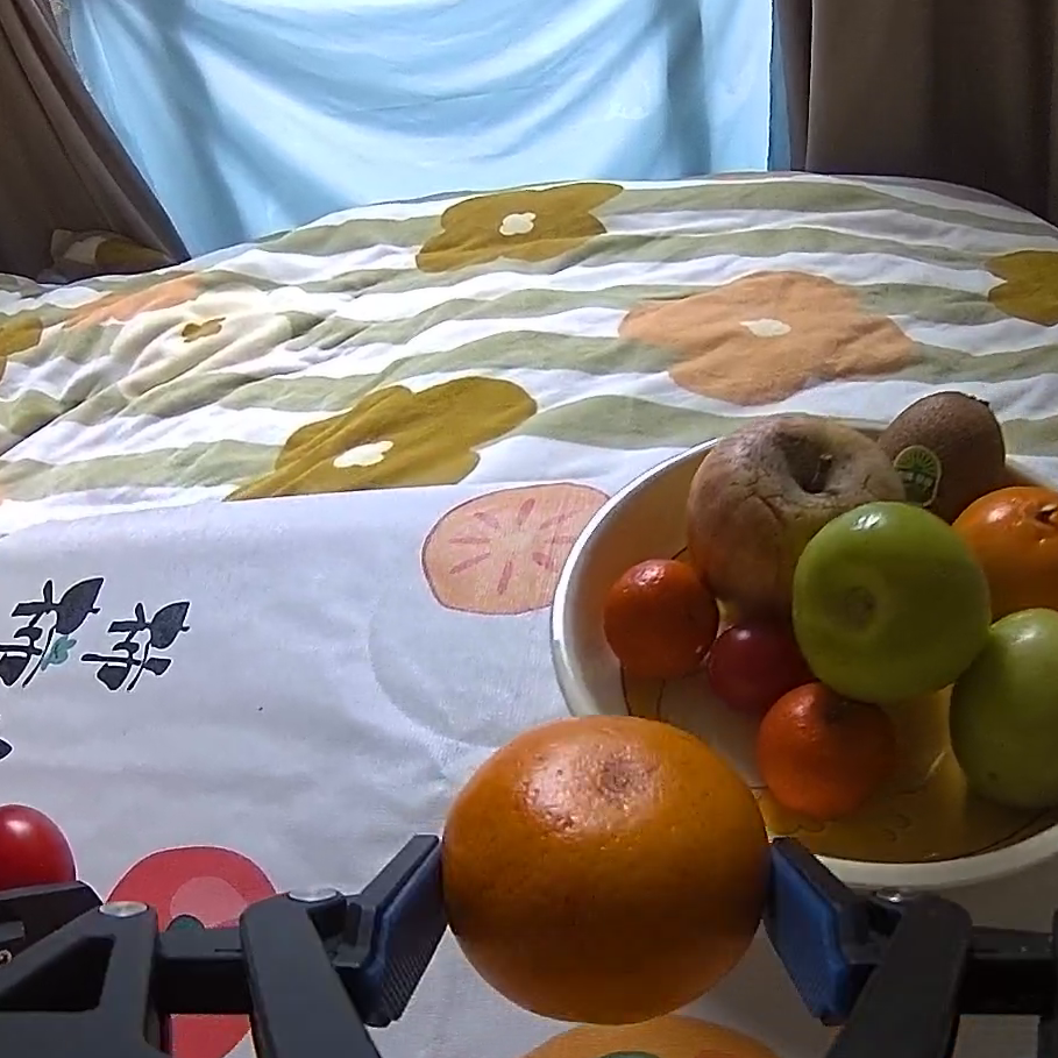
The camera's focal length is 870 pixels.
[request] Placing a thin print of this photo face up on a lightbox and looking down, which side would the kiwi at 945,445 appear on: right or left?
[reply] Right
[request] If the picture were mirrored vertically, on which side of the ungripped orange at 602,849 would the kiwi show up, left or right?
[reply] Right
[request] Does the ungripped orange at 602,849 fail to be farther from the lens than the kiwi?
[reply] Yes
